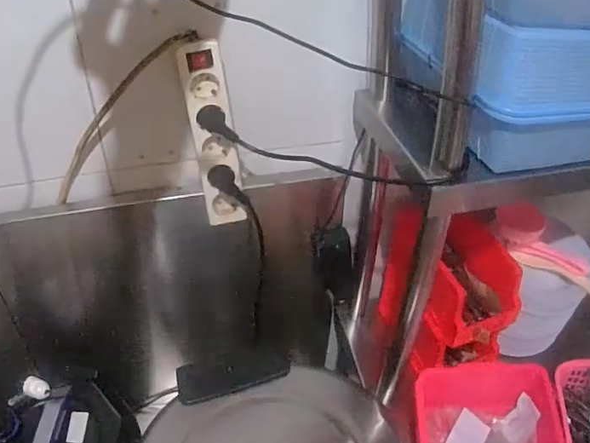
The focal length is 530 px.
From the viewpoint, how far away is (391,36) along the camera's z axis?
670mm

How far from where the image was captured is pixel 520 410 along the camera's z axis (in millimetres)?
818

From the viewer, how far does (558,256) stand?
85.0 centimetres

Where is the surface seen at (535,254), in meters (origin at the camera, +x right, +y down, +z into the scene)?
(0.441, 0.059, 0.878)

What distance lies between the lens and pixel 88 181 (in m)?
0.76

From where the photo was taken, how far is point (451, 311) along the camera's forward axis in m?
0.76

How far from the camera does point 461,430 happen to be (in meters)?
0.79

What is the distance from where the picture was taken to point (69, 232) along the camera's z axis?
3.357 feet

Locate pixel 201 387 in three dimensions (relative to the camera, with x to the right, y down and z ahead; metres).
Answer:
(-0.131, 0.245, 0.738)

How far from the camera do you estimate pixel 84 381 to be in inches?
33.55

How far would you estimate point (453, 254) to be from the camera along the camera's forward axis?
966mm

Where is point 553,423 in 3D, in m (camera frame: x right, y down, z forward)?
(0.424, 0.307, 0.710)
